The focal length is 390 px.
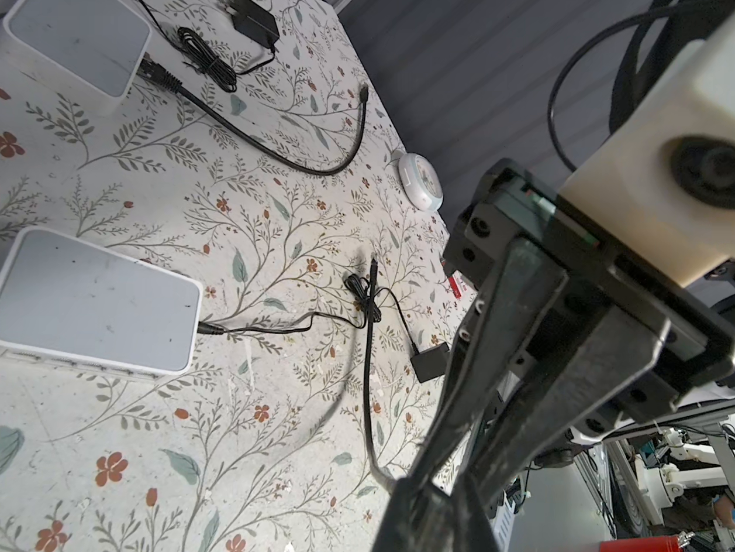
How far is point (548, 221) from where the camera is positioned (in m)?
0.125

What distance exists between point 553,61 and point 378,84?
1.124 feet

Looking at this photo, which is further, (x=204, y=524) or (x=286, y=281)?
(x=286, y=281)

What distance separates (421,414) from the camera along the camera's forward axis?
498 mm

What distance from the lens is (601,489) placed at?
0.937 m

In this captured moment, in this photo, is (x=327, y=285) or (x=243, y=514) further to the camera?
(x=327, y=285)

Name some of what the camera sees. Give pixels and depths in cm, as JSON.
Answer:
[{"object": "white switch", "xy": [88, 298], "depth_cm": 26.7}, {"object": "small black plug", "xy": [432, 530], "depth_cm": 10.0}]

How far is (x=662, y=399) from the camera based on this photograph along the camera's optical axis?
0.407 feet

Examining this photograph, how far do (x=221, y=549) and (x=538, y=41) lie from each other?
0.771 meters

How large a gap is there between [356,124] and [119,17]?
14.03 inches

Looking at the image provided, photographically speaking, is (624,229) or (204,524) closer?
(624,229)

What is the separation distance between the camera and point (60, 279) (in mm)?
260

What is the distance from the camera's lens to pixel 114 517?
25.3 cm

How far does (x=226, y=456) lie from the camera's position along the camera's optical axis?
1.017ft

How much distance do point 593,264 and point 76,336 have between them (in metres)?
0.274

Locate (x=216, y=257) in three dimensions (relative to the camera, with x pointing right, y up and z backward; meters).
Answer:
(-0.127, 0.015, -0.369)

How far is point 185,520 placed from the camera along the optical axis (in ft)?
0.906

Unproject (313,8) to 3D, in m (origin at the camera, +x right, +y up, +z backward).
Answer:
(-0.086, 0.430, -0.699)
